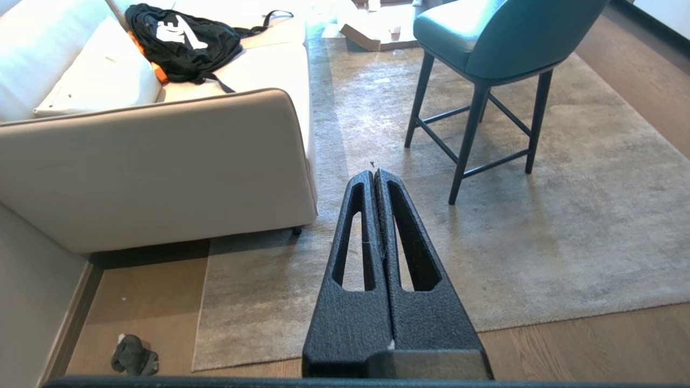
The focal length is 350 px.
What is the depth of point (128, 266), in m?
1.300
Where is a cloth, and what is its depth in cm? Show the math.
Location: (133, 355)
Edge pixels: (114, 349), (158, 364)
Apparent size = sqrt((158 - 114)^2 + (364 - 349)^2) = 46 px
Real size ≈ 13.5 cm
Distance = focal length * real size / apparent size = 350 * 13.5 / 46 = 102.7 cm
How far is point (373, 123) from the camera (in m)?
1.700
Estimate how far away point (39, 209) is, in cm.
97.4
